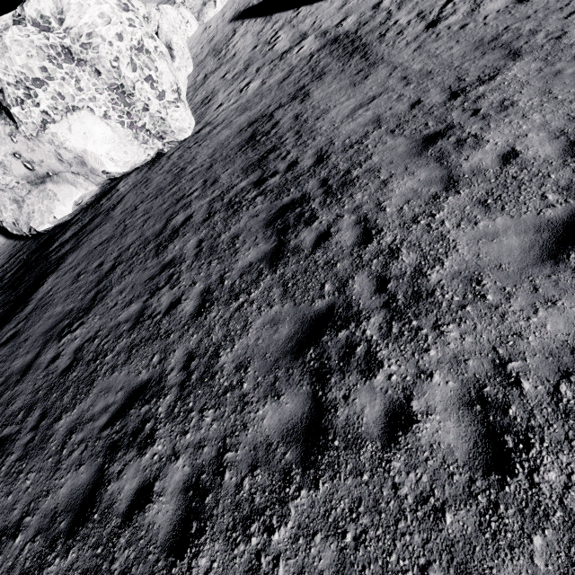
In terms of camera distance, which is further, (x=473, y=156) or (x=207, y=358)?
(x=473, y=156)

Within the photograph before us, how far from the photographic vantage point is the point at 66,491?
5.14m

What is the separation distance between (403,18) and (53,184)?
64.7 feet

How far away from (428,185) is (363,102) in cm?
585

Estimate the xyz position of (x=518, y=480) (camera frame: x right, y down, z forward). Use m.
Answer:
(2.40, 2.00, 2.99)

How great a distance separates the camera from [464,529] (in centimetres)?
293

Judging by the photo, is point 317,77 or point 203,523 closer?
point 203,523

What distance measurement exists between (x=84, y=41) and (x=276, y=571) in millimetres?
18274

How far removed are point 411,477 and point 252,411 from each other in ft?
7.88

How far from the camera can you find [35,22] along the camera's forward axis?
38.2ft

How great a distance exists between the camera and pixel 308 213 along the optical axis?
7465 mm

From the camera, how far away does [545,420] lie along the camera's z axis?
126 inches

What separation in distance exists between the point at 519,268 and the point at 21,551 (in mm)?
9218

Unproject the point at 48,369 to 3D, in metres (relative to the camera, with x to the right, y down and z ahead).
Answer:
(-6.60, 2.27, 7.95)

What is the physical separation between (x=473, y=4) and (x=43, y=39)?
1775 centimetres

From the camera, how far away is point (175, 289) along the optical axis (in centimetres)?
780

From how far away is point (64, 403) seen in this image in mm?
6730

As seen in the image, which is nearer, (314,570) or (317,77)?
(314,570)

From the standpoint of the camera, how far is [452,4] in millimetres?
12656

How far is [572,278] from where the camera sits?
3.99m

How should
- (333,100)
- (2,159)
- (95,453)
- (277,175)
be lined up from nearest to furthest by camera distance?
(95,453), (277,175), (333,100), (2,159)

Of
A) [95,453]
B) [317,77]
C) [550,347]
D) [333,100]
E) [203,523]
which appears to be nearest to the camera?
[550,347]

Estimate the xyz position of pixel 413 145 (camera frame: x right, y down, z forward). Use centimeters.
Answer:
(329, -371, 749)
